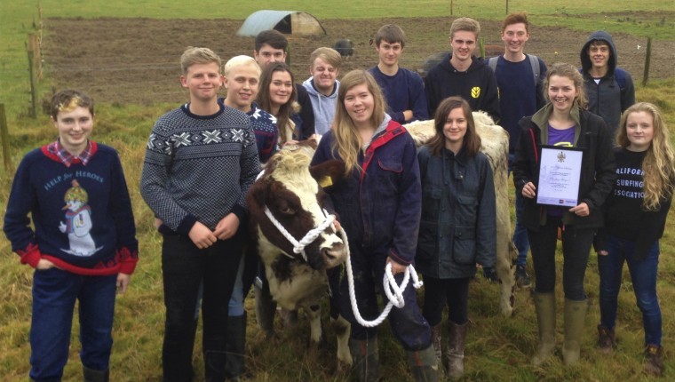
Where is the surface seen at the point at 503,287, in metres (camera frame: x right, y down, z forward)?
(1.50, 0.87, 5.73)

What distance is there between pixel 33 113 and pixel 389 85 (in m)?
10.5

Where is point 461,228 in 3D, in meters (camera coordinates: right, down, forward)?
(0.84, 0.26, 4.31)

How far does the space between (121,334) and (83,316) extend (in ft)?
4.74

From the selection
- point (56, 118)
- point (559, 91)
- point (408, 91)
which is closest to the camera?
point (56, 118)

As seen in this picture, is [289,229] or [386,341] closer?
[289,229]

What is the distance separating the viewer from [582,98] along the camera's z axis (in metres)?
4.55

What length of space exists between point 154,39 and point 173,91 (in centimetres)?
903

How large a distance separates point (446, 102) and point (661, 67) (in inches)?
689

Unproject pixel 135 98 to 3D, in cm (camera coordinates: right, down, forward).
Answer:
(-500, -230, 1568)

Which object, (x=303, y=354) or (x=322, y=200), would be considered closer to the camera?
(x=322, y=200)

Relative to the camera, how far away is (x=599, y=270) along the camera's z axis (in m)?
4.80

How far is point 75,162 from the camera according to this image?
375cm

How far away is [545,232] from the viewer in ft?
15.0

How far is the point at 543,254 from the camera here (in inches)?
182

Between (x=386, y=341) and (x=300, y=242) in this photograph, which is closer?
(x=300, y=242)

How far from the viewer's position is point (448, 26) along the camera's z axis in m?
29.2

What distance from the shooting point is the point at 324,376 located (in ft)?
15.1

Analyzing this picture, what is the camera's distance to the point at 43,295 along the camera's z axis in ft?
12.4

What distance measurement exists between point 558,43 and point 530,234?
67.6 ft

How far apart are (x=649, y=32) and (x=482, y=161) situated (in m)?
26.8

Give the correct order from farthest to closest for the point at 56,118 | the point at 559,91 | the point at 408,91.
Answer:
the point at 408,91 → the point at 559,91 → the point at 56,118

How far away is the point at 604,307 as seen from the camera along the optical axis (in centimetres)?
489
